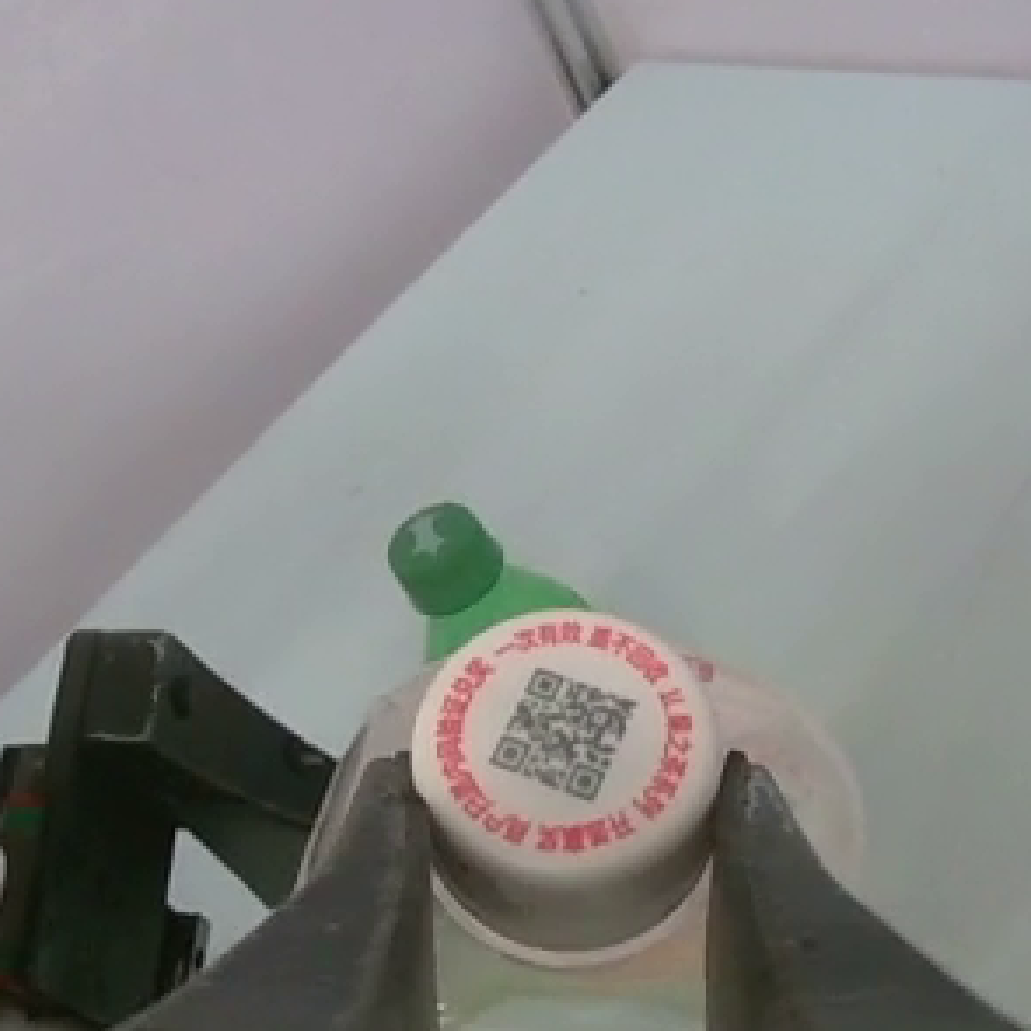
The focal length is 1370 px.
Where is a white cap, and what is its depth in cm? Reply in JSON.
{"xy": [564, 728], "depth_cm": 13.3}
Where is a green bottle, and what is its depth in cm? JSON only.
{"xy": [456, 571], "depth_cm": 40.7}
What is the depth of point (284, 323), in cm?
84.4
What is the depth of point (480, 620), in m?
0.416
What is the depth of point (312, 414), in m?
0.788
